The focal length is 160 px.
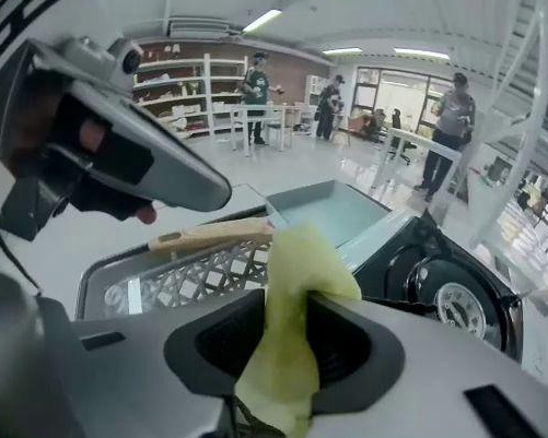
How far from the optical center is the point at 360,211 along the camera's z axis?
0.319 meters

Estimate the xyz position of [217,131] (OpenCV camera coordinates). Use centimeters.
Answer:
(-148.0, -221.0, 378.6)

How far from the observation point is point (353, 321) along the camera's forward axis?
0.206 ft

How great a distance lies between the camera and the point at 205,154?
2587mm

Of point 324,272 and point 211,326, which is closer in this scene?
point 211,326

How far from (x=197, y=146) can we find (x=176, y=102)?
4.770 feet

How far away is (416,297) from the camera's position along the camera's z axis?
0.105 m

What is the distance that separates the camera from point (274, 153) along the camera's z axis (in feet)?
8.757

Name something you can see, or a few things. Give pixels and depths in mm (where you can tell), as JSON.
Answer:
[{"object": "stove", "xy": [455, 293]}, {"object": "cloth", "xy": [291, 300], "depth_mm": 107}, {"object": "wooden handle", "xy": [208, 235], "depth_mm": 197}]

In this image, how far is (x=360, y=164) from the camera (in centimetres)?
253.4

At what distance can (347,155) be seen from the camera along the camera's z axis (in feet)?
9.282

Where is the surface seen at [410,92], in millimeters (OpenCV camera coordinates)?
(3587, -3374, 2790)

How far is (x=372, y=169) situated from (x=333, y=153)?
2.780ft

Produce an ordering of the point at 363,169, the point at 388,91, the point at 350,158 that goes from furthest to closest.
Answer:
the point at 388,91 → the point at 350,158 → the point at 363,169

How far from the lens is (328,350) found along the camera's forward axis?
80mm

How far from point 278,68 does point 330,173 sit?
393.7 centimetres

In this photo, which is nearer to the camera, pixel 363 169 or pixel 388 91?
pixel 363 169

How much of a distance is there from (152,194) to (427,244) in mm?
259
